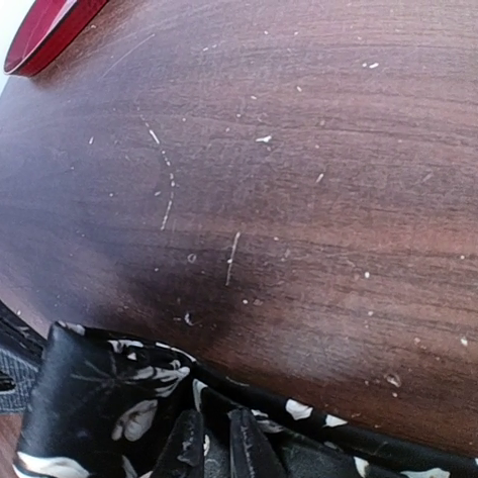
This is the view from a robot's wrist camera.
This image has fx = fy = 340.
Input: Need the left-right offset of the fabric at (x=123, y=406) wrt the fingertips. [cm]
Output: left 2.3 centimetres
